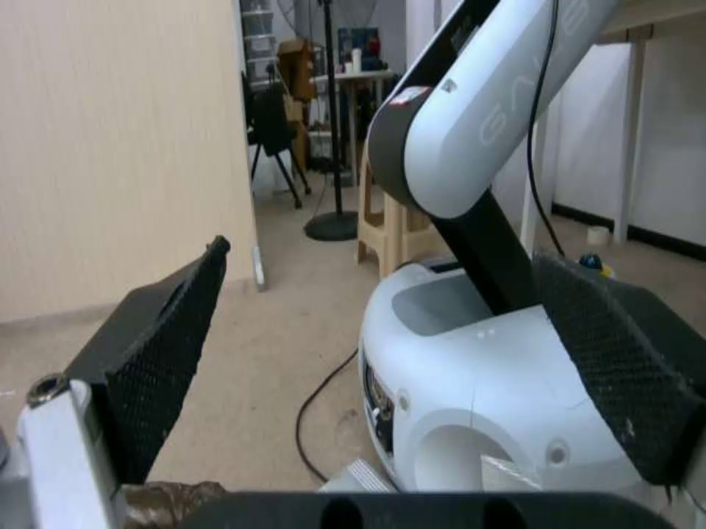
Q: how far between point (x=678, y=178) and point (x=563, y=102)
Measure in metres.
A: 0.60
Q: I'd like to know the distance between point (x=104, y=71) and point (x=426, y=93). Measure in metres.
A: 1.22
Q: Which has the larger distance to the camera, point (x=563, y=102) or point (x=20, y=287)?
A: point (x=563, y=102)
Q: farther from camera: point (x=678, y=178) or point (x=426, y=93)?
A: point (x=678, y=178)
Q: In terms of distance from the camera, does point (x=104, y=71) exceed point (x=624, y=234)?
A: no
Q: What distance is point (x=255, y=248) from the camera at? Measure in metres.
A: 1.46
